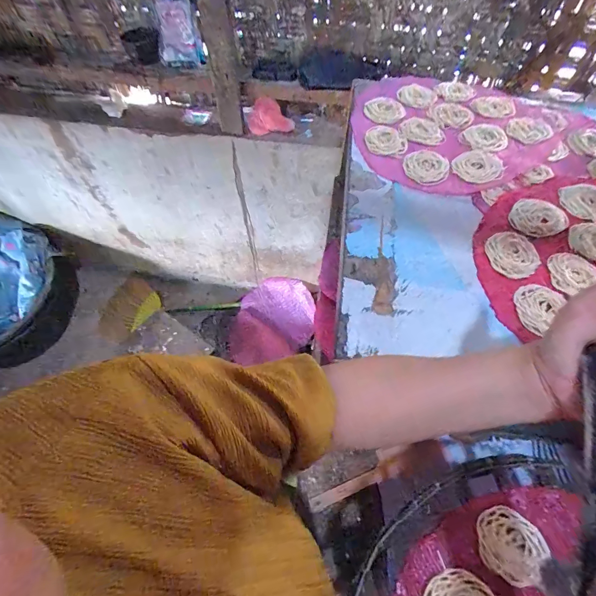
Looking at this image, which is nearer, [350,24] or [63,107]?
[350,24]

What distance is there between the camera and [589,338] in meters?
0.252

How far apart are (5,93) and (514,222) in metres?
1.450

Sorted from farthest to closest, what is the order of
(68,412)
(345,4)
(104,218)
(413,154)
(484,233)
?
(104,218) > (345,4) > (413,154) > (484,233) > (68,412)

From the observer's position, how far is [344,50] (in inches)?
35.77

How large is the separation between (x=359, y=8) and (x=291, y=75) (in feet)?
0.669

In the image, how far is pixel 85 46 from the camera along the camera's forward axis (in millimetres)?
976

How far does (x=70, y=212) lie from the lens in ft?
4.415

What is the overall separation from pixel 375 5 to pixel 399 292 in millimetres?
754

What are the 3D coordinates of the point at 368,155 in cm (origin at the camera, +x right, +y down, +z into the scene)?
(11.9, -24.0, 60.2)

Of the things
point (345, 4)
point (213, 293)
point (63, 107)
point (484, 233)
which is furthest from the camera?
point (213, 293)

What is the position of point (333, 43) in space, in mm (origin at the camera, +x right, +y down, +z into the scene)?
(88, -631, 887)

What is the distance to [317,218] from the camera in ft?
3.930

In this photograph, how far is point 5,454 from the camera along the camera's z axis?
6.63 inches

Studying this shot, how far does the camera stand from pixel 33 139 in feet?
3.481

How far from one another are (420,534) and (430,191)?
467 millimetres

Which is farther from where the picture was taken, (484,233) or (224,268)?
(224,268)

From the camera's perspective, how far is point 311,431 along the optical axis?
11.63 inches

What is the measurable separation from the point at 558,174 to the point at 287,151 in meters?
0.644

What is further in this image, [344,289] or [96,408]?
[344,289]

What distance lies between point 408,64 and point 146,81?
698mm

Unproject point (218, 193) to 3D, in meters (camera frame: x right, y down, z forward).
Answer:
(-0.259, -0.339, 1.163)

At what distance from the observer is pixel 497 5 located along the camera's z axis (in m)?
0.771
